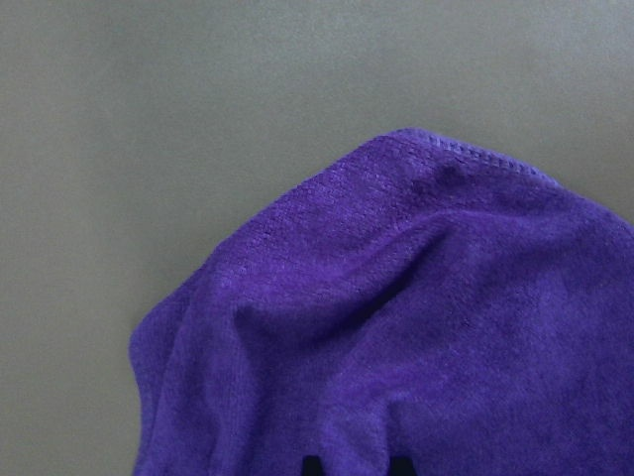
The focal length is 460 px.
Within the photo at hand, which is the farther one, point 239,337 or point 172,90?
point 172,90

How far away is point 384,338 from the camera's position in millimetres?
155

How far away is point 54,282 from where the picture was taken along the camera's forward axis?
0.18 metres

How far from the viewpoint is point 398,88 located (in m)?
0.17

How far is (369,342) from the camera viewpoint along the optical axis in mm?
156

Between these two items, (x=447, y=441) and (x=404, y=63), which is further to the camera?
(x=404, y=63)

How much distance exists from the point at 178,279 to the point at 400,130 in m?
0.10

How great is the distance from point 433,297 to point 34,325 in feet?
0.51

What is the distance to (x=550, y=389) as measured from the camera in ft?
0.49

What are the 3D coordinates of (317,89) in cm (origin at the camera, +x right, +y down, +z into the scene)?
(0.0, -5.5, 17.3)

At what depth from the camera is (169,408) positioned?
16.2 centimetres

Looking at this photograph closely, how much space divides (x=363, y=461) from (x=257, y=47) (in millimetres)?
150

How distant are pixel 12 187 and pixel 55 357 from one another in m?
0.07

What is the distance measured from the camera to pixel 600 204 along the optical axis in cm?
15.6

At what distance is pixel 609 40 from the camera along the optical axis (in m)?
0.17

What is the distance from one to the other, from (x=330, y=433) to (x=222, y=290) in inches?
2.33

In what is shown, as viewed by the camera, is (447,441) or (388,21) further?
(388,21)

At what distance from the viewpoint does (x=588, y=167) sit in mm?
169

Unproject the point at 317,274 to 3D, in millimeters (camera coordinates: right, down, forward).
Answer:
(0, 13, 156)

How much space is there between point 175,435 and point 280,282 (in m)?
0.07

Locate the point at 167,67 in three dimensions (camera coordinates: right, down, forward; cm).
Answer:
(-5.7, -6.4, 17.5)
